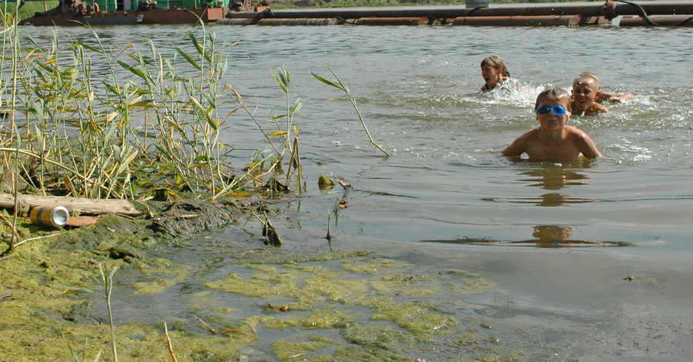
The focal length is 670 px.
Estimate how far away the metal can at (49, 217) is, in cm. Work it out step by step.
Edge pixels: (29, 216), (69, 216)
Physical size: about 20.1 cm
Size in pixels = 69 - 29 = 40 px
Depth = focal length * physical size / size in pixels = 670 * 20.1 / 40 = 336.7 cm
